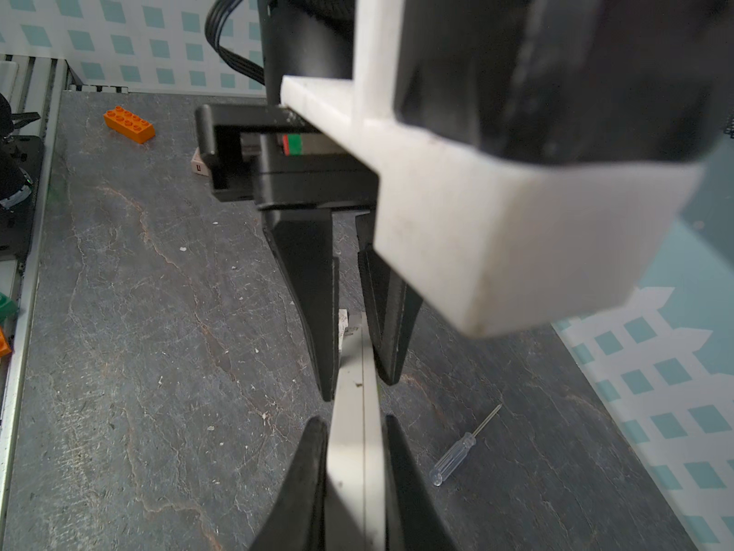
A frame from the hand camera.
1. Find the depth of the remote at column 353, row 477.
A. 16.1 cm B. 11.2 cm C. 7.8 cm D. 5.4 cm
C
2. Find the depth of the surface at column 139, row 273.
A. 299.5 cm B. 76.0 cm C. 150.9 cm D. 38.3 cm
D
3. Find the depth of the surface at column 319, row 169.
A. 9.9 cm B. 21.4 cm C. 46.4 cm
A
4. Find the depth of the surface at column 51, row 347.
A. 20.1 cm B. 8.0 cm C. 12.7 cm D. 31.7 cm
D
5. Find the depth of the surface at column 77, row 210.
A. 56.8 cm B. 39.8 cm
B
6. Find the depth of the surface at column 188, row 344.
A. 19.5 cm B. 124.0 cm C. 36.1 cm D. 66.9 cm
C
